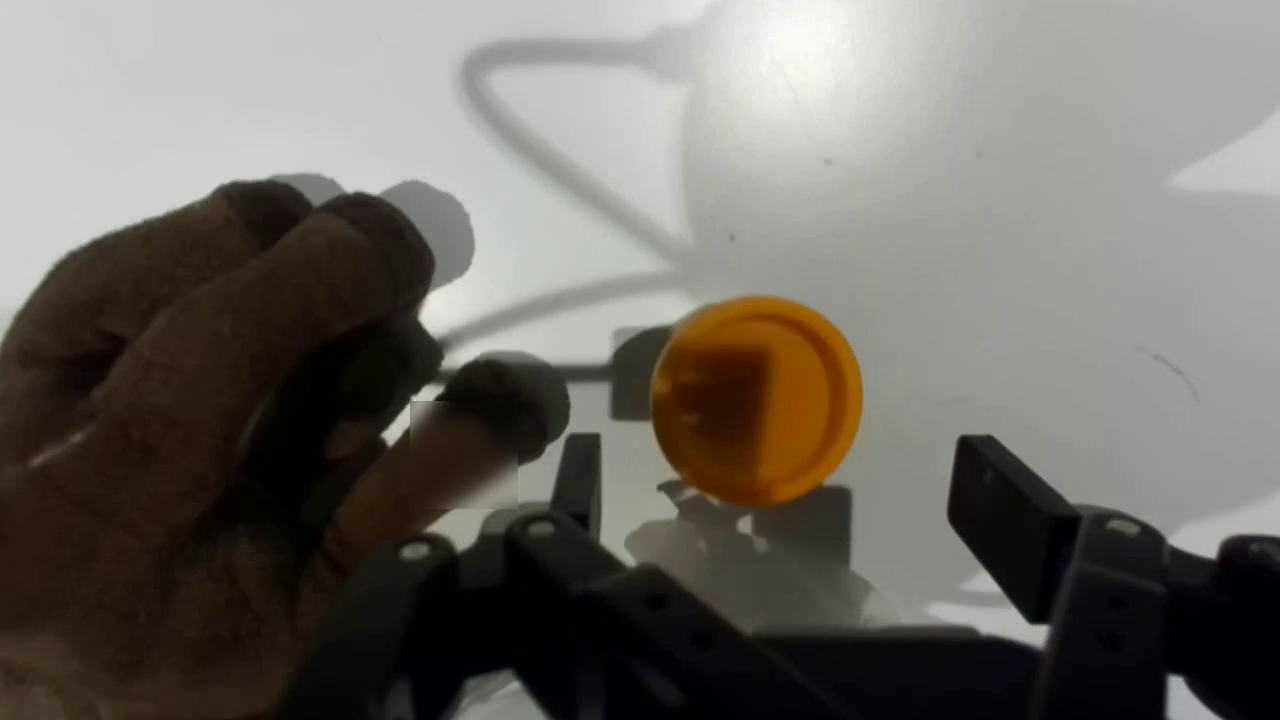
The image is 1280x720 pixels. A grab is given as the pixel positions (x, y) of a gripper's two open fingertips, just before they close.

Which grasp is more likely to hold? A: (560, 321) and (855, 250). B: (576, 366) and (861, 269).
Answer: B

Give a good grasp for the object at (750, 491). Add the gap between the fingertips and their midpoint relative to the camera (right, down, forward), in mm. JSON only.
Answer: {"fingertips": [[630, 460], [844, 295]], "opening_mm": 73, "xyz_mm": [25, 4, 200]}

